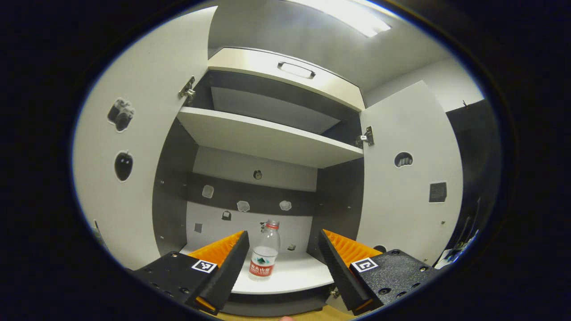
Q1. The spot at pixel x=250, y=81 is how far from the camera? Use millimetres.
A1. 337 millimetres.

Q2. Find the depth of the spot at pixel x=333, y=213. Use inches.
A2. 16.3 inches.

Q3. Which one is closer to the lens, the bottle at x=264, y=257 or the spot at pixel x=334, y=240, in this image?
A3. The spot at pixel x=334, y=240.

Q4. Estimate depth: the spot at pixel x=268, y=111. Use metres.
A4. 0.499 metres.

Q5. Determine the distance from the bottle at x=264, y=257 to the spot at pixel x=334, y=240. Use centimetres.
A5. 22.4 centimetres.

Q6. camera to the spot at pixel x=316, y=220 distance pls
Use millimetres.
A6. 492 millimetres.

